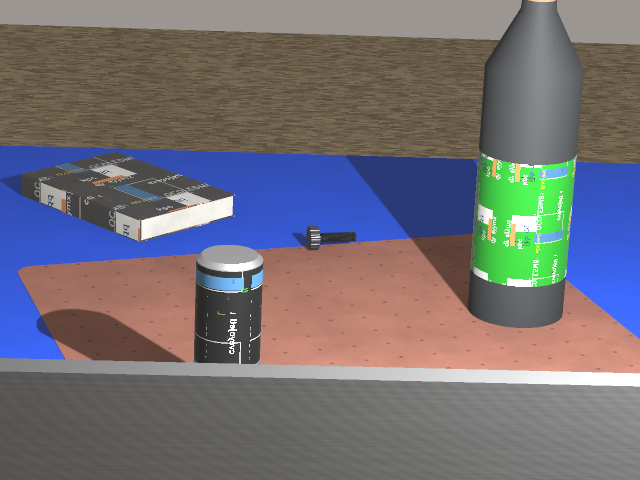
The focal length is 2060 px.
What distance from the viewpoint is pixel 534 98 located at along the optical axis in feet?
5.915

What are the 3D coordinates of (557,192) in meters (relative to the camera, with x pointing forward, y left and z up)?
(1.840, -0.212, 0.042)

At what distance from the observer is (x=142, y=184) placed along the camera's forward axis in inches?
84.59

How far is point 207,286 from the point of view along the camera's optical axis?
5.312ft

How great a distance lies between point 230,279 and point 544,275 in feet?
1.215

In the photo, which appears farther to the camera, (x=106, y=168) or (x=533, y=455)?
(x=106, y=168)

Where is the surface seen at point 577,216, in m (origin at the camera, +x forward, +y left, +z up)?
(2.185, -0.273, 0.025)

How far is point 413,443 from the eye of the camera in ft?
4.067

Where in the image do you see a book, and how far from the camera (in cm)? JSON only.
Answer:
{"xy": [127, 196], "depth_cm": 210.9}

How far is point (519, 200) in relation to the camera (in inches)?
72.24

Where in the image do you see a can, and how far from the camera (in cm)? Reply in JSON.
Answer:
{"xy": [228, 305], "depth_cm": 161.8}

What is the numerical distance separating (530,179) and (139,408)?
0.687 meters

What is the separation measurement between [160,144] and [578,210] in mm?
3152

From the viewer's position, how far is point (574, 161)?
1851 millimetres

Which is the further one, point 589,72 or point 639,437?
point 589,72

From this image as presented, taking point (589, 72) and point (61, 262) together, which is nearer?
point (61, 262)

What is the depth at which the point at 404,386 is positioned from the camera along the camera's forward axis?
1227mm

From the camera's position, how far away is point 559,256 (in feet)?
6.126

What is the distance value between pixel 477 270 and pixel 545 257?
6.6cm
